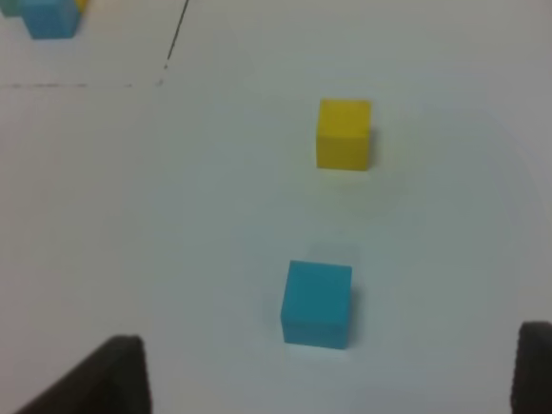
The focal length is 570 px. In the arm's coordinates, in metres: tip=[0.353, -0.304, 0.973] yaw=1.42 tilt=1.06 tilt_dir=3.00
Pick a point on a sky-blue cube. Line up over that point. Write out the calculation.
Sky-blue cube: pixel (316, 305)
Going straight down, the gripper lands: below the picture
Offset right in the picture ≈ 0.000 m
Offset up in the picture ≈ 0.118 m
Picture right, in the arm's axes = (cos(yaw), sin(yaw)) = (cos(1.42), sin(1.42)) = (0.150, 0.989)
Picture up, in the arm's axes = (-sin(yaw), cos(yaw)) = (-0.989, 0.150)
Move = offset right · picture right + offset up · picture up = 0.000 · (0.150, 0.989) + 0.118 · (-0.989, 0.150) = (-0.117, 0.018) m
Target = tip + move = (0.353, -0.304) + (-0.117, 0.018) = (0.236, -0.286) m
Length of the move = √((-0.117)² + 0.018²) = 0.118 m
Lined up to begin with (within 0.02 m)? 0.118 ≥ 0.02, so no
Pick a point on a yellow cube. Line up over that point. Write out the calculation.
Yellow cube: pixel (343, 135)
Going straight down, the gripper lands: below the picture
Offset right in the picture ≈ 0.023 m
Offset up in the picture ≈ 0.261 m
Picture right, in the arm's axes = (cos(yaw), sin(yaw)) = (cos(1.42), sin(1.42)) = (0.150, 0.989)
Picture up, in the arm's axes = (-sin(yaw), cos(yaw)) = (-0.989, 0.150)
Move = offset right · picture right + offset up · picture up = 0.023 · (0.150, 0.989) + 0.261 · (-0.989, 0.150) = (-0.255, 0.062) m
Target = tip + move = (0.353, -0.304) + (-0.255, 0.062) = (0.098, -0.242) m
Length of the move = √((-0.255)² + 0.062²) = 0.262 m
Lined up to begin with (within 0.02 m)? 0.262 ≥ 0.02, so no
